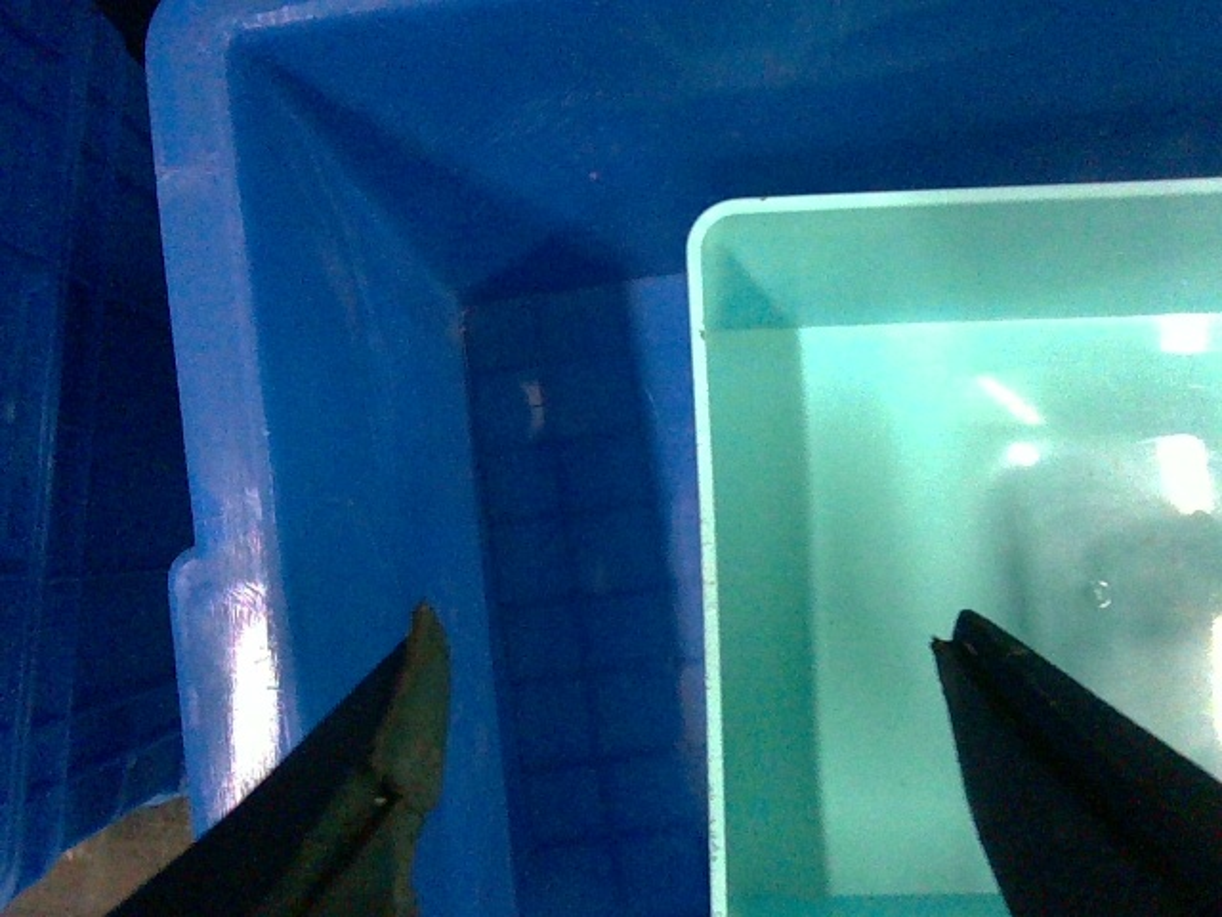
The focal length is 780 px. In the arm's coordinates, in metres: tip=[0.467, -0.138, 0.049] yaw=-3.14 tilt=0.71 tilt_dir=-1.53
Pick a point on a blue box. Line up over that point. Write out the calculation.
Blue box: at (430, 205)
Spot straight below the gripper: (674, 623)
Error right in the image: about -0.072 m
Error up in the image: about 0.129 m
Image right, in the arm's axes = (cos(yaw), sin(yaw)) = (cos(-3.14), sin(-3.14)) = (-1.000, -0.002)
Image up, in the arm's axes = (-sin(yaw), cos(yaw)) = (0.002, -1.000)
Move = error right * image right + error up * image up = -0.072 * (-1.000, -0.002) + 0.129 * (0.002, -1.000) = (0.072, -0.129) m
New position = tip + move = (0.467, -0.138) + (0.072, -0.129) = (0.539, -0.267) m
Length of the move = sqrt(0.072^2 + (-0.129)^2) = 0.148 m
Lined up before moving (within 0.02 m)? 0.148 >= 0.02, so no
